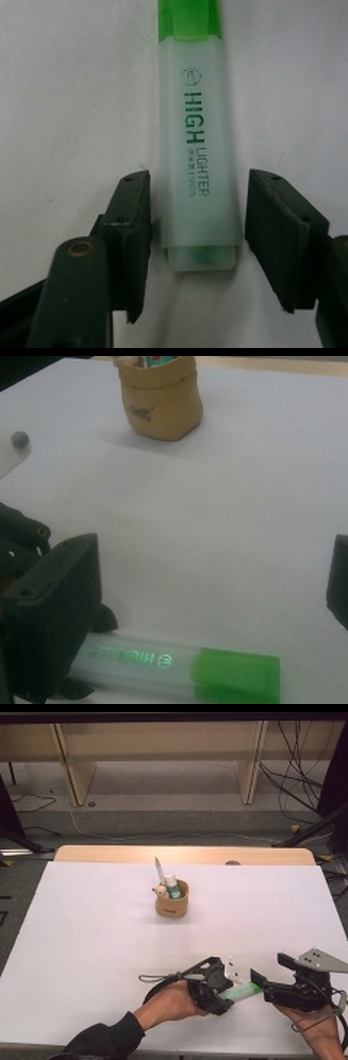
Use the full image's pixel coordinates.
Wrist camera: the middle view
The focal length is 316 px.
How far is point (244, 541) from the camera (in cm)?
22.6
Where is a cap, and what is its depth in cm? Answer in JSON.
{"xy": [237, 676], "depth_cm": 14.9}
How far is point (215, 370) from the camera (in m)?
0.449
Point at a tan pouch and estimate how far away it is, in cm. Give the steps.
Location: (162, 403)
Edge pixels: (122, 398), (200, 398)
Apparent size = 200 - 122 = 78 px
Real size ≈ 8.1 cm
Distance from the camera = focal length * real size / apparent size = 316 * 8.1 / 78 = 32.8 cm
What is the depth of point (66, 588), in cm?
7.2
